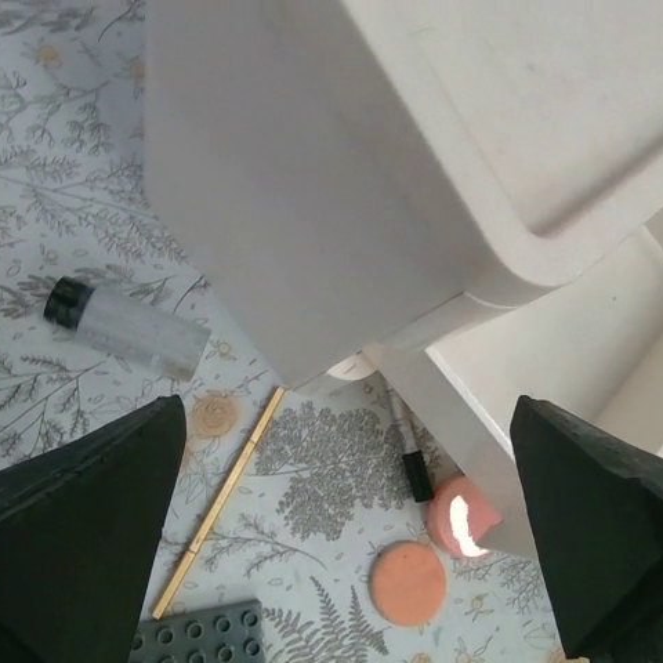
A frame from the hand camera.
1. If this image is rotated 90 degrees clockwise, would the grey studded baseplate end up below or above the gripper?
Above.
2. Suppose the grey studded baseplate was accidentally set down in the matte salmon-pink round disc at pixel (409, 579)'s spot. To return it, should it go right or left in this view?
Left.
